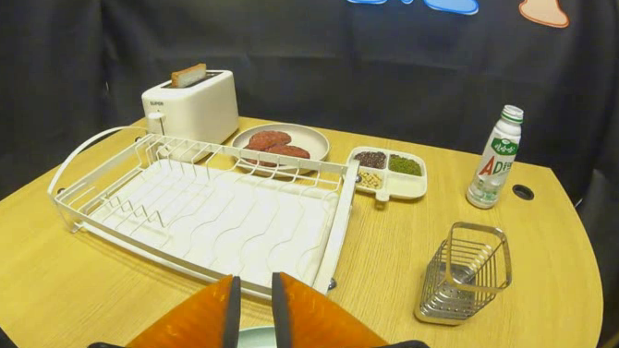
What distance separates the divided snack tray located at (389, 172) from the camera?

about 557 mm

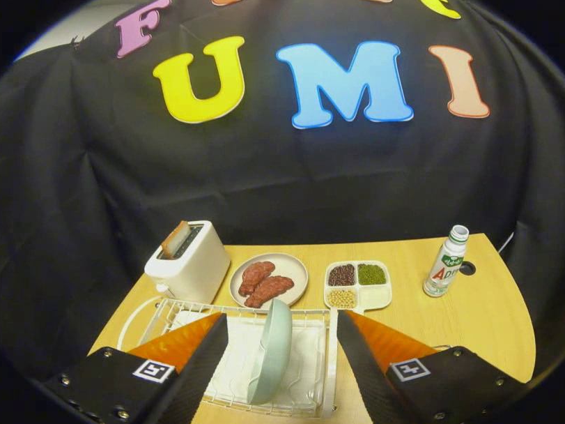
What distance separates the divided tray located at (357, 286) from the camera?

about 479 mm

